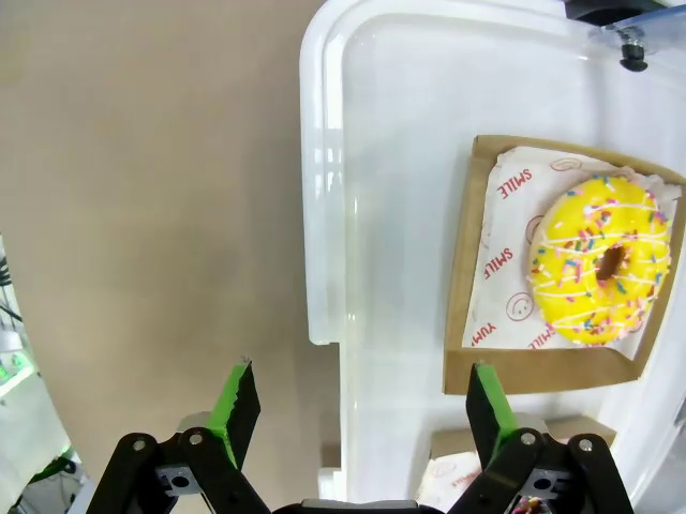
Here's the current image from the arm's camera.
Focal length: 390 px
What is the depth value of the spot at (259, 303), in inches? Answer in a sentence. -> The spot at (259, 303) is at a depth of 8.6 inches.
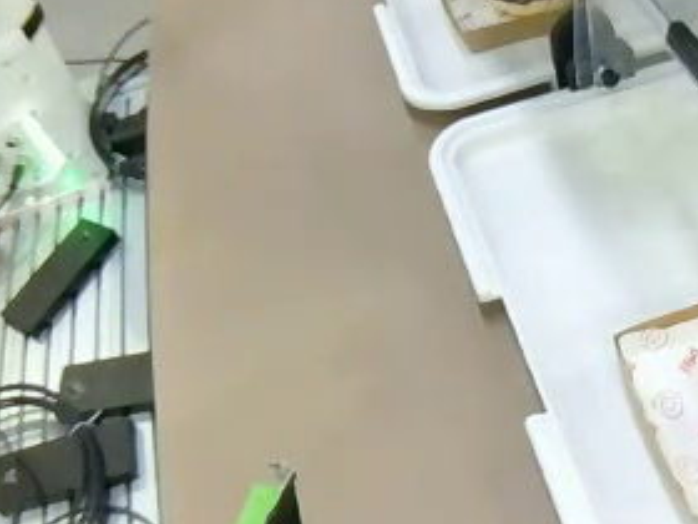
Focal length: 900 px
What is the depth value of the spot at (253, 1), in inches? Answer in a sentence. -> The spot at (253, 1) is at a depth of 38.2 inches.
